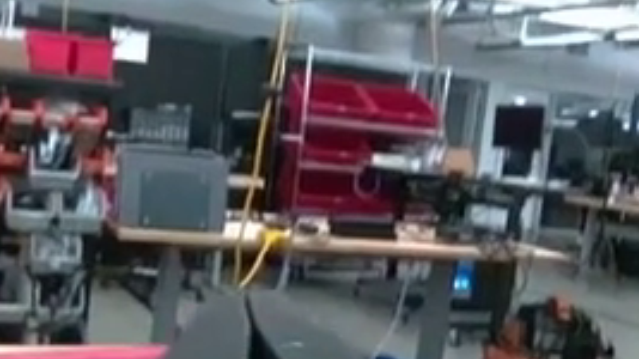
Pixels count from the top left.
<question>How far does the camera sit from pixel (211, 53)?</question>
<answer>5.31 m</answer>
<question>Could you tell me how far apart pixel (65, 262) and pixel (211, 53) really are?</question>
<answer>2.99 m</answer>
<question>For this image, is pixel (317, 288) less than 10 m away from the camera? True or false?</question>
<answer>true</answer>
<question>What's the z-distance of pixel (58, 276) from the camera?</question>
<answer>2.57 m</answer>
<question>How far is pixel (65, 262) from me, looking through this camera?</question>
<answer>2.56 m</answer>
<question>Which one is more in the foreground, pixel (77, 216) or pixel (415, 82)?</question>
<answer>pixel (77, 216)</answer>
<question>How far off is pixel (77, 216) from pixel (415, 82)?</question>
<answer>3.83 m</answer>
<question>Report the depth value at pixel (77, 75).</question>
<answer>2.51 m</answer>
